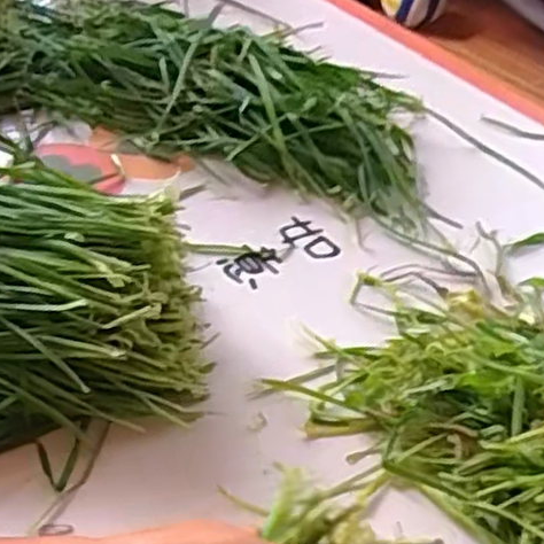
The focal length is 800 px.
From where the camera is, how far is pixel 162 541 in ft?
1.080

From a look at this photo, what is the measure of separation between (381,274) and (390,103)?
246 millimetres

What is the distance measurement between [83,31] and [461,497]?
0.571 metres

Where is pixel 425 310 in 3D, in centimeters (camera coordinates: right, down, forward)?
(10.9, 3.0, 60.9)

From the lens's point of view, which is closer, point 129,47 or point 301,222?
point 301,222

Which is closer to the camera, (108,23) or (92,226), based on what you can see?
(92,226)

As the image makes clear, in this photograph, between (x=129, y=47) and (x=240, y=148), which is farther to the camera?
(x=129, y=47)

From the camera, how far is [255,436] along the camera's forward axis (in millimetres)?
495

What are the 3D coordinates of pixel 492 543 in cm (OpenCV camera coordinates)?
(12.3, 15.4, 46.3)

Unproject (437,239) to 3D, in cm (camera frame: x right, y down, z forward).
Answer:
(13.0, -2.4, 68.5)

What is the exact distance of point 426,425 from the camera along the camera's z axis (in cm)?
51.6

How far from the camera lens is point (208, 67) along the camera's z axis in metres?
0.761

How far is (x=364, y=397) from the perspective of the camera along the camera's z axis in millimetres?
527

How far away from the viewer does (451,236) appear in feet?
2.270

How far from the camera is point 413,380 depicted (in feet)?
1.748

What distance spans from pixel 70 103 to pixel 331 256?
0.915 feet

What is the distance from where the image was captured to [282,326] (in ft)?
1.870

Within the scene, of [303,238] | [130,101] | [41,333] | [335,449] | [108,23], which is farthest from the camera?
[108,23]

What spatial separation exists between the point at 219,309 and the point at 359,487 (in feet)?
0.521

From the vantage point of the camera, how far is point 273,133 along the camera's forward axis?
712 mm

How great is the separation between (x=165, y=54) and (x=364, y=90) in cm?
18.8

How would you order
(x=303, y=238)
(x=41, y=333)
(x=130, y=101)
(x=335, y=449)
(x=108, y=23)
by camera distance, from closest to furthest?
(x=41, y=333)
(x=335, y=449)
(x=303, y=238)
(x=130, y=101)
(x=108, y=23)
